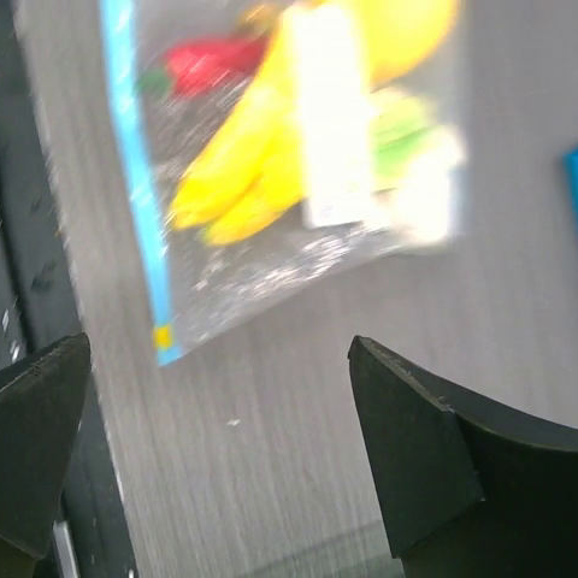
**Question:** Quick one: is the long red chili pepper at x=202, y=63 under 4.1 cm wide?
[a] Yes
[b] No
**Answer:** a

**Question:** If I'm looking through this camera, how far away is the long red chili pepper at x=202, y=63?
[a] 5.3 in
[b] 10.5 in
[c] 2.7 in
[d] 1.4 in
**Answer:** b

